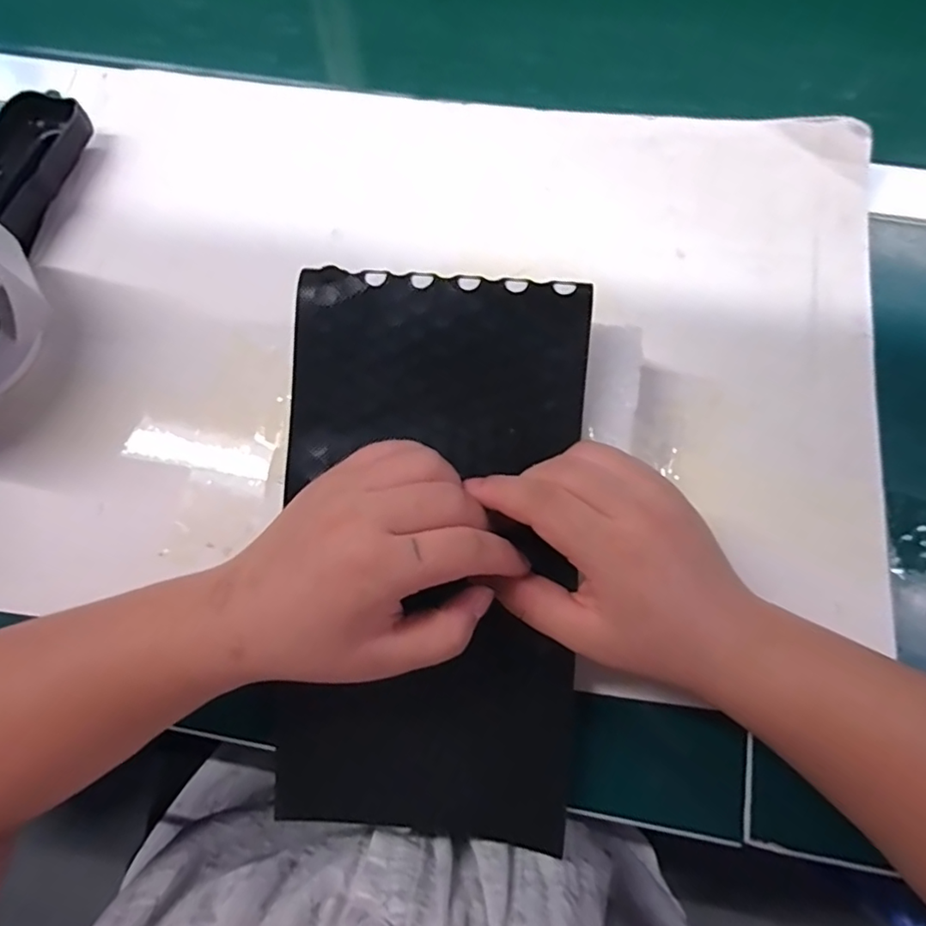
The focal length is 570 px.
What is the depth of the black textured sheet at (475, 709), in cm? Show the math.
Edges: (449, 278), (423, 834)
Physical size ≈ 24.8 cm
Apparent size = sqrt((449 - 423)^2 + (834 - 278)^2) = 557 px
Distance = focal length * physical size / apparent size = 570 * 24.8 / 557 = 25.4 cm
